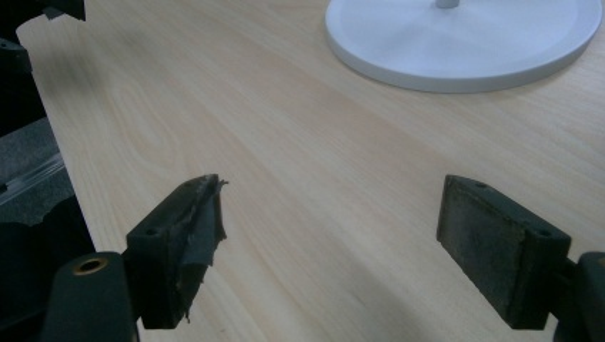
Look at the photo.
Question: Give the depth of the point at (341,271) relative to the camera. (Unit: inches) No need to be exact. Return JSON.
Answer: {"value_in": 6}

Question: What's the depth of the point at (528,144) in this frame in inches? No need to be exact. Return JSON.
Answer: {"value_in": 7}

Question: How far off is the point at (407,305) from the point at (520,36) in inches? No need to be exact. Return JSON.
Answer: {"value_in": 8}

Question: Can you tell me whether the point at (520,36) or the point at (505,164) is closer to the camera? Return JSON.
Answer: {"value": "point at (505,164)"}

